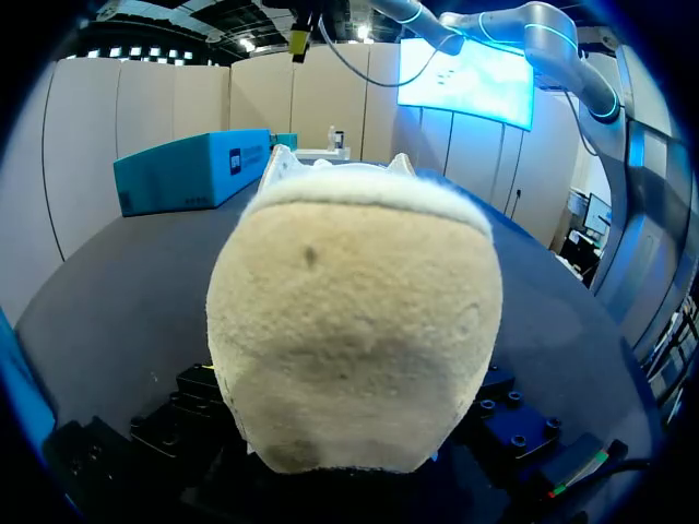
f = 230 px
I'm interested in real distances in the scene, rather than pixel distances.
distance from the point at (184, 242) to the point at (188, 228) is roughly 0.05 meters
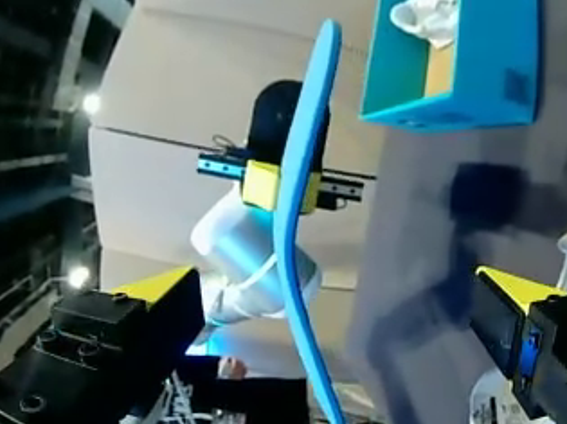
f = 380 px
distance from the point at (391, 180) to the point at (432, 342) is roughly 0.43 meters
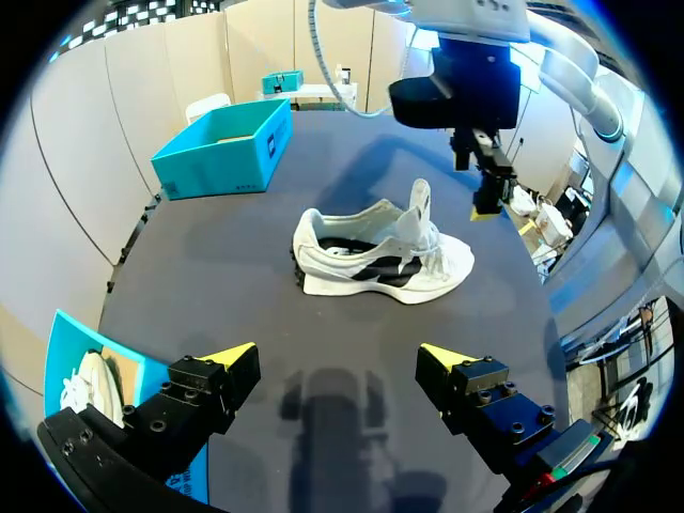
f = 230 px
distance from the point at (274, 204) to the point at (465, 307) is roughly 0.42 meters
